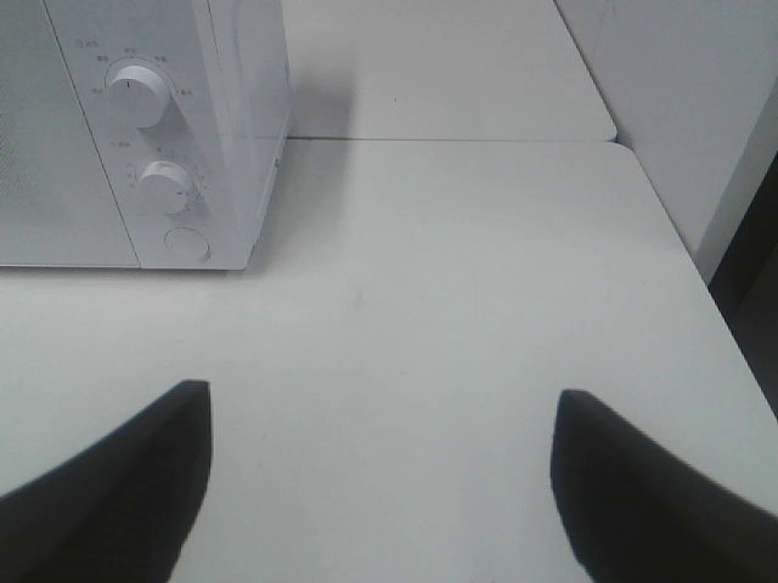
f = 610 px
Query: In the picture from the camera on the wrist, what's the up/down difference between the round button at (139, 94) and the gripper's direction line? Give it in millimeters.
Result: up: 37
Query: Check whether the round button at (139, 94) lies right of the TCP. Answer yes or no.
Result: No.
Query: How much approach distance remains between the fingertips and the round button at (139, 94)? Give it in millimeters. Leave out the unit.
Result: 316
